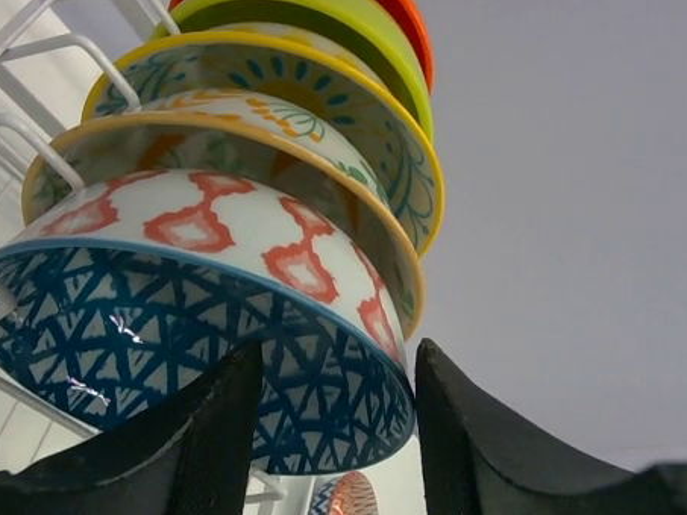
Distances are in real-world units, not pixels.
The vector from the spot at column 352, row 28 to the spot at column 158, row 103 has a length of 7.0 cm.
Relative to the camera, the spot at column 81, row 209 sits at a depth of 12.6 cm.
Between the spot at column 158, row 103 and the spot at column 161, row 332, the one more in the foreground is the spot at column 158, row 103.
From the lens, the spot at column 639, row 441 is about 93.6 cm away.
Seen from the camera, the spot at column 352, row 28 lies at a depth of 19.0 cm.
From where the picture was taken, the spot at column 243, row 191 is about 13.2 cm away.
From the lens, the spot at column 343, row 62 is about 16.9 cm away.
